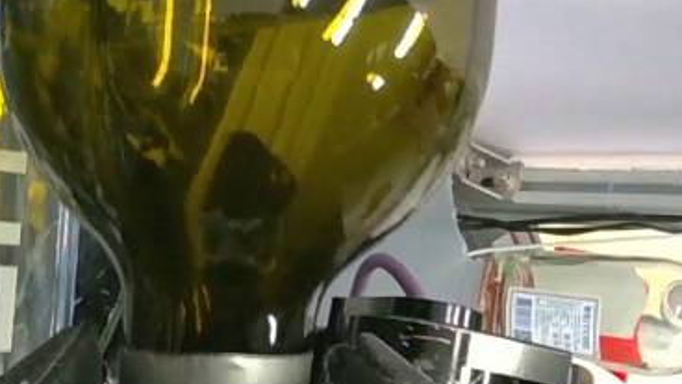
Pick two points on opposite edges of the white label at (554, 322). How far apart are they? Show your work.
True size ~ 7.4 cm
Endpoints: (506, 317), (598, 328)
Size in the image = sqrt((598 - 506)**2 + (328 - 317)**2) = 93 px
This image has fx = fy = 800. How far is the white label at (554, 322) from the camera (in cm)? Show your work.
Distance = focal length * true size / size in the image = 800 * 7.4 / 93 = 63.7 cm
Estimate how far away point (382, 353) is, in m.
0.124
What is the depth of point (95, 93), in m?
0.099
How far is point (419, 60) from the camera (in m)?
0.101
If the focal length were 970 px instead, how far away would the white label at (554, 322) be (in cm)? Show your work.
Distance = focal length * true size / size in the image = 970 * 7.4 / 93 = 77.2 cm
